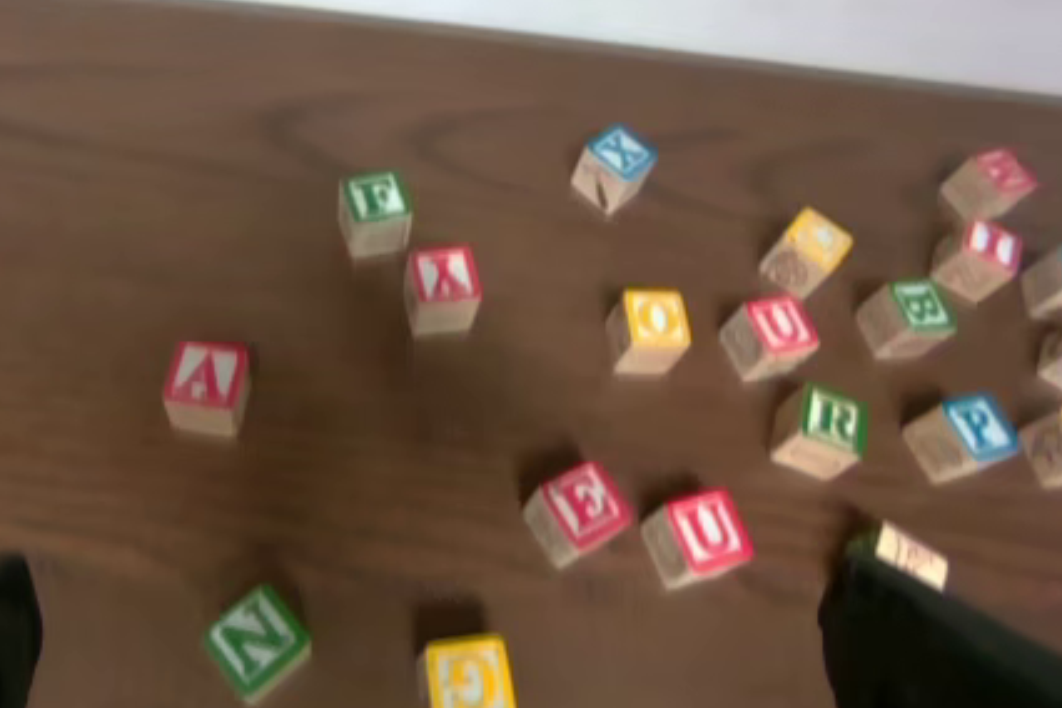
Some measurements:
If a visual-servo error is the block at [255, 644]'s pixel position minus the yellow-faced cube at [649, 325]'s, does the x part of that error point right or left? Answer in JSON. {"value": "left"}
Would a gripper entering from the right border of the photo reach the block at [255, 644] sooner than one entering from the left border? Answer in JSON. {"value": "no"}
